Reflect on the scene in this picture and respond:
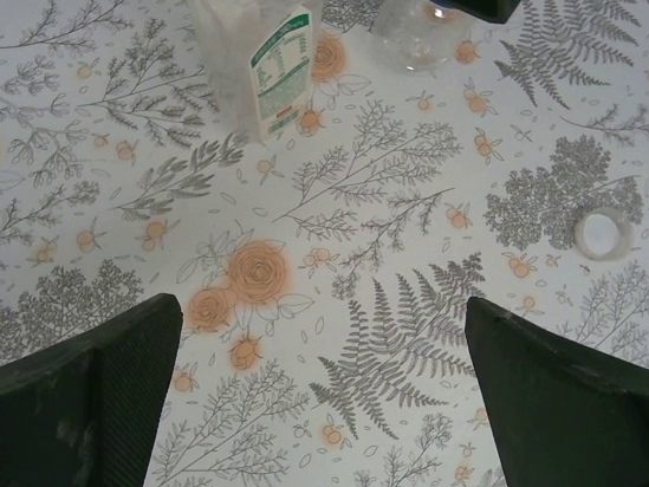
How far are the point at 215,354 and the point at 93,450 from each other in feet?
0.739

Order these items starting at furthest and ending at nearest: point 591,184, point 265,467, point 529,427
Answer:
point 591,184 > point 265,467 > point 529,427

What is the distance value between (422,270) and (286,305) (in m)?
0.102

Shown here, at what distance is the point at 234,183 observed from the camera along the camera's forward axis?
335mm

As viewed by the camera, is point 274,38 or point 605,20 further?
point 605,20

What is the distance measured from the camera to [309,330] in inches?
12.80

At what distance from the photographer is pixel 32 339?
305mm

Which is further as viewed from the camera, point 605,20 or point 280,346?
point 605,20

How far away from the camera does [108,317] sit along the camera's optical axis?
31.2cm

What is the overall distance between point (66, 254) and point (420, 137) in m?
0.270

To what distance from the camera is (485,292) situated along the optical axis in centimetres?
34.2

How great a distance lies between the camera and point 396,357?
32.9cm

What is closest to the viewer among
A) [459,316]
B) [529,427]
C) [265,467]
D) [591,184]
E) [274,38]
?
[529,427]

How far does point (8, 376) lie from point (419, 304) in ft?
0.932

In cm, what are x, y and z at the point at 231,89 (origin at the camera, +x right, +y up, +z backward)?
(-5.5, 9.0, -27.0)

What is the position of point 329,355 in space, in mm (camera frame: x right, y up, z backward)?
(3, -78, -324)

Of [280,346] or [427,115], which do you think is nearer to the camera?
[280,346]

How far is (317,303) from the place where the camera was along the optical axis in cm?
32.9

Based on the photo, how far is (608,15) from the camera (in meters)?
0.390

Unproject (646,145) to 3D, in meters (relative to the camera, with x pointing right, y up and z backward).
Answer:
(0.260, 0.079, -0.375)

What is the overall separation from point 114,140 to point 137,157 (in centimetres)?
2.2

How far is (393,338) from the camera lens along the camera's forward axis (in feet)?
1.084

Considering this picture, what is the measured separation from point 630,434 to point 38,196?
14.03 inches
